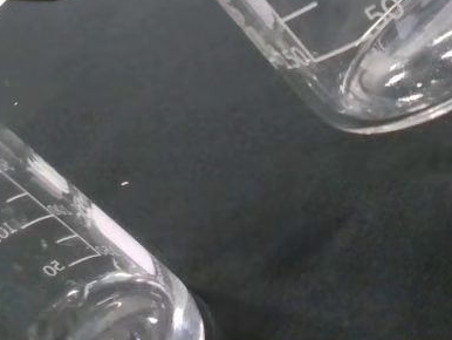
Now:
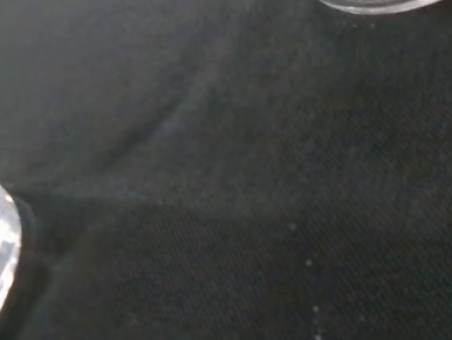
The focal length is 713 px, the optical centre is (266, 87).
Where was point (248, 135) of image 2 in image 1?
[432, 265]
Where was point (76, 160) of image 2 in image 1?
[246, 262]
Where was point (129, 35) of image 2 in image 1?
[283, 136]
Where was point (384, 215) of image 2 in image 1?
out of view
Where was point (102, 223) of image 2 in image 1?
[286, 335]
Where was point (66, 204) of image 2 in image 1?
[243, 309]
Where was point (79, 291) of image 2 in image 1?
out of view
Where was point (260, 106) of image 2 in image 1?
[440, 235]
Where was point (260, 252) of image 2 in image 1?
out of view
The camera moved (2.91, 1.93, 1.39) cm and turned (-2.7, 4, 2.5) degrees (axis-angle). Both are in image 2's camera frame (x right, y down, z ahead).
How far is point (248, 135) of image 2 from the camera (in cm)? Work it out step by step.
In image 1: (432, 265)
Lens distortion: small
With the camera's turn undone = (432, 265) rotated by (2.7, -4, -2.5) degrees = (386, 221)
Parallax in x = 386 - 248 = 138 px
Pixels from centre = 386 - 266 = 120 px
Depth = (focal length * move right - pixels from centre * move ahead) / parallax = (713 * 2.91 - 120 * 1.39) / 138 = (2074.83 - 166.8) / 138 = 1908.03 / 138 = 13.8 cm
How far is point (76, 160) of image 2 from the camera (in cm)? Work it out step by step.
In image 1: (246, 262)
Lens distortion: small
With the camera's turn undone = (246, 262) rotated by (2.7, -4, -2.5) degrees = (203, 229)
Parallax in x = 203 - 76 = 127 px
Pixels from centre = 203 - 266 = -63 px
Depth = (focal length * move right - pixels from centre * move ahead) / parallax = (713 * 2.91 - (-63) * 1.39) / 127 = (2074.83 - (-87.57)) / 127 = 2162.4 / 127 = 17.0 cm
